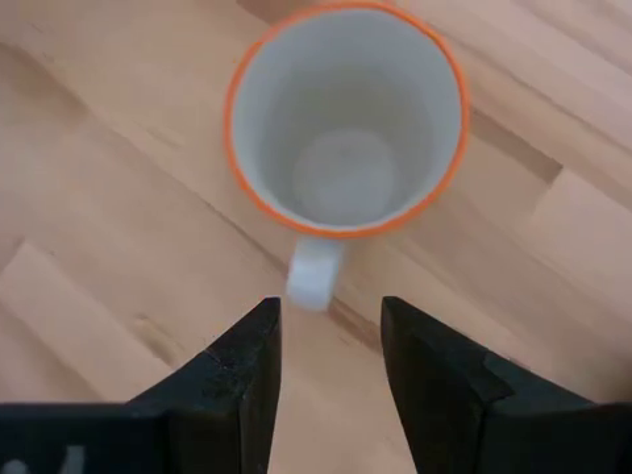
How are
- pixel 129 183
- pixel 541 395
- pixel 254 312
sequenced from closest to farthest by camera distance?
pixel 541 395 < pixel 254 312 < pixel 129 183

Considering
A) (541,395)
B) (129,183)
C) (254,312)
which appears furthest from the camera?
(129,183)

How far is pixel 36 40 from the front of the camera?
28.5 centimetres

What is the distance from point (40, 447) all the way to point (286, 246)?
220 mm

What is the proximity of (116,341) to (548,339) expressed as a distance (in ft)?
0.818

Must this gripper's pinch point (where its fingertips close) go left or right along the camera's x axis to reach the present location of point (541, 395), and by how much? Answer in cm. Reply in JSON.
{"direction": "right", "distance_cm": 2.6}

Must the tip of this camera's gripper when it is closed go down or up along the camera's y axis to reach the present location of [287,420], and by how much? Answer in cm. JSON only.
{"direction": "down", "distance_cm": 8.6}

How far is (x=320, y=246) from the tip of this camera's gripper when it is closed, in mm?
59

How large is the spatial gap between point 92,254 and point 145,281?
0.040 meters

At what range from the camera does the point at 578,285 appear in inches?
9.38

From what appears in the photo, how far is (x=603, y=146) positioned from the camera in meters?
0.245

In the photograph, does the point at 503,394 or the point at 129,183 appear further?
the point at 129,183

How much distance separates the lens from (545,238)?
9.54 inches

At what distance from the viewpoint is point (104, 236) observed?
26.5cm

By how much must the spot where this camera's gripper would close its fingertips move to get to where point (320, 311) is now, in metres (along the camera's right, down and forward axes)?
(-0.003, 0.024, 0.139)

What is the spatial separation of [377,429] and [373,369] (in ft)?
0.108

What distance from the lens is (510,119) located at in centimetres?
25.1

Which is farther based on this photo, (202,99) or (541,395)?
(202,99)

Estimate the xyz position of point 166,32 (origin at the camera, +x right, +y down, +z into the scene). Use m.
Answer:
(-0.098, -0.134, 0.277)

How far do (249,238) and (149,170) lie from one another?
0.260 ft

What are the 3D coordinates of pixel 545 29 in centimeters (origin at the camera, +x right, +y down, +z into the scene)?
(13.4, -12.1, 25.5)

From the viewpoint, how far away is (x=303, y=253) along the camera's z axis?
0.166 metres

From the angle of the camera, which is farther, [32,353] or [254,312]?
[32,353]

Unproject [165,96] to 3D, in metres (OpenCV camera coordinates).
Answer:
(-0.097, -0.090, 0.272)

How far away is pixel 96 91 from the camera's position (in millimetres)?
277

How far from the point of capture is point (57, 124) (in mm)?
277

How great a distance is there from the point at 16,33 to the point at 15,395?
24.3cm
